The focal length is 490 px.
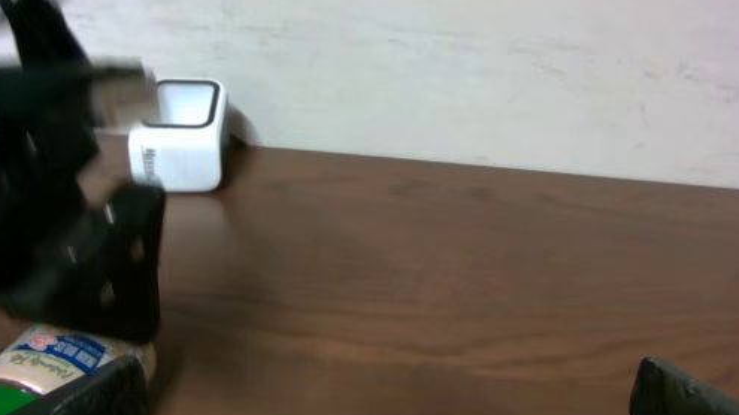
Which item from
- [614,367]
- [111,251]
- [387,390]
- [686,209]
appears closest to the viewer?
[111,251]

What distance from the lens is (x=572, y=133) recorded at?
1.906ft

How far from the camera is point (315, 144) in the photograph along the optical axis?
0.620m

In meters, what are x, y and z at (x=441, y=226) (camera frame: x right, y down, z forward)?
(0.071, 0.019, 0.479)

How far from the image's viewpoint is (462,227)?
1.569 ft

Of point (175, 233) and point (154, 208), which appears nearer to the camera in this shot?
point (154, 208)

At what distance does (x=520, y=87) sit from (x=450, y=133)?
9.7 cm

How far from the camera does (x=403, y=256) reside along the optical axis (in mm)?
428

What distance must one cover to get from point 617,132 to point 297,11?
39.9cm

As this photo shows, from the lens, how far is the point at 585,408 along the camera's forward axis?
0.293 metres

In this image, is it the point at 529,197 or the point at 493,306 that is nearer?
the point at 493,306

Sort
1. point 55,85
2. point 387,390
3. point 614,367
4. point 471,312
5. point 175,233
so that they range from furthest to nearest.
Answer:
point 175,233 > point 471,312 > point 614,367 > point 387,390 > point 55,85

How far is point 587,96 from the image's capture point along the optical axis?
0.558m

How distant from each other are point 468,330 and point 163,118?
1.231ft

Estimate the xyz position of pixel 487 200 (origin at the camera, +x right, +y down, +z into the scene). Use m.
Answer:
(0.130, -0.007, 0.530)

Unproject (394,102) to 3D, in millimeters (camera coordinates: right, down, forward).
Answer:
(31, -125, 585)

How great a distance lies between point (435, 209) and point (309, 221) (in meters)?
0.132

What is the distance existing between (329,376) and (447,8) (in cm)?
40.9

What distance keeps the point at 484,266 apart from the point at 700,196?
34.4cm

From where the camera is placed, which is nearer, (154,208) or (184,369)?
(154,208)

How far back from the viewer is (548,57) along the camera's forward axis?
54.3cm

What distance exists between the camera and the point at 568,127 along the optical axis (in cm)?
57.8

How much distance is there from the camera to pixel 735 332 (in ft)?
1.185
